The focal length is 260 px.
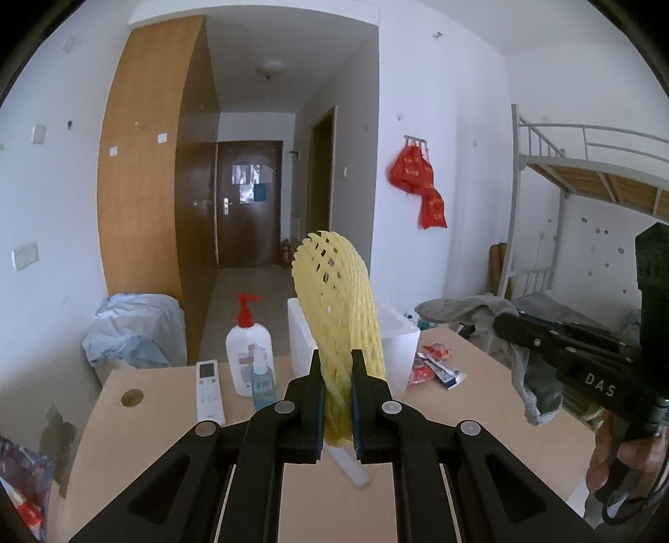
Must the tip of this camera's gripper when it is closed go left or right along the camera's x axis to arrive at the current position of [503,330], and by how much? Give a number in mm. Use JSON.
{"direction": "right", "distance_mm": 120}

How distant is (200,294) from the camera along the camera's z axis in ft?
6.826

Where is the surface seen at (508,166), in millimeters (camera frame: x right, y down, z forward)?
(1726, -1244, 1931)

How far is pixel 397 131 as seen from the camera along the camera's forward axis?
1.478 metres

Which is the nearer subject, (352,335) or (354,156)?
(352,335)

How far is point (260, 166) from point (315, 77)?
5.701ft

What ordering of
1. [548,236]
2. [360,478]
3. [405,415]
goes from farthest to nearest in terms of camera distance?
[548,236] > [360,478] > [405,415]

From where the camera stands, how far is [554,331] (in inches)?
4.69

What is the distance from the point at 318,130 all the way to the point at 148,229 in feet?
7.219

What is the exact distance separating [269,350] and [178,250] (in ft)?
4.462

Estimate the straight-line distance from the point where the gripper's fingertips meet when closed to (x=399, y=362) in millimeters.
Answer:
282

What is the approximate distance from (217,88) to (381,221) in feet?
8.739

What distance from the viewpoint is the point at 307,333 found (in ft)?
1.199

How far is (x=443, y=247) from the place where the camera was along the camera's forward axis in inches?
75.80

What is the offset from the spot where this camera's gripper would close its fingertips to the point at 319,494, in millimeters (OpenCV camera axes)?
(-22, 237, 132)

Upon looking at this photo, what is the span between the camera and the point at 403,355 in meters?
0.382

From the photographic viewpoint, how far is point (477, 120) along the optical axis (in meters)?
1.647

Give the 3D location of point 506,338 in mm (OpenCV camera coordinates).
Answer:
(122, 35, 153)

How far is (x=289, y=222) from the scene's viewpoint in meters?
3.981

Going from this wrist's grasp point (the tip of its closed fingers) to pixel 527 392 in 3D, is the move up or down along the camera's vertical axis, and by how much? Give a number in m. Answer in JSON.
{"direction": "down", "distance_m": 0.033}

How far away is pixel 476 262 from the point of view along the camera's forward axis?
214.3 centimetres

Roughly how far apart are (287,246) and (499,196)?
301.9 centimetres

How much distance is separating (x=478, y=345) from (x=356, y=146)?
1.913 meters

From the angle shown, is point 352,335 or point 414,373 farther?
point 414,373

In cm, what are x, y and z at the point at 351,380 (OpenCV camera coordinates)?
(0.6, 3.5, 9.6)

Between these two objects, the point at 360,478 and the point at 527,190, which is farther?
the point at 527,190

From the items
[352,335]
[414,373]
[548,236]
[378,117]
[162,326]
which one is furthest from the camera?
[548,236]
